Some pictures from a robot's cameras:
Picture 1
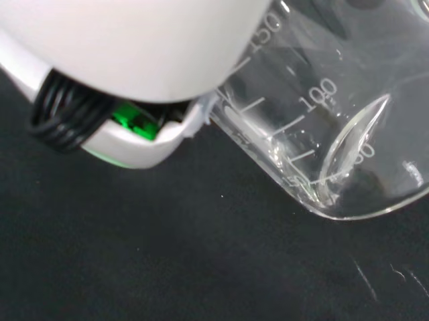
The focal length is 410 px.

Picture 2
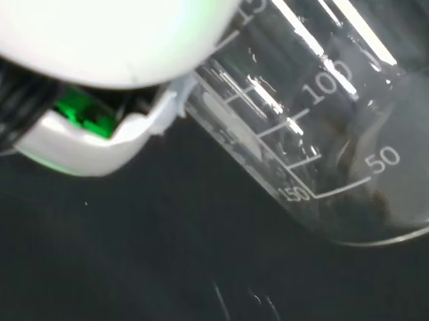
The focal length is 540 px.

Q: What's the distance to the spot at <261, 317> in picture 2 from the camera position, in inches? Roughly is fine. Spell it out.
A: twelve inches
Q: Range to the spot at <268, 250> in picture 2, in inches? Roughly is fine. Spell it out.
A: thirteen inches
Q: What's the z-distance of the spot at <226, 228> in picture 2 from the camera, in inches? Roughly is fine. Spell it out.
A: twelve inches
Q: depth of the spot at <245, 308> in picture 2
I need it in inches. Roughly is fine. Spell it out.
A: twelve inches
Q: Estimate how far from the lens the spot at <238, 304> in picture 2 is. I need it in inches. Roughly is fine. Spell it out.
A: twelve inches
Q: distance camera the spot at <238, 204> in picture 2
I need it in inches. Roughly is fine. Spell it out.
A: thirteen inches
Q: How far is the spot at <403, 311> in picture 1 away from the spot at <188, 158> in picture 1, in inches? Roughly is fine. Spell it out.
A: six inches
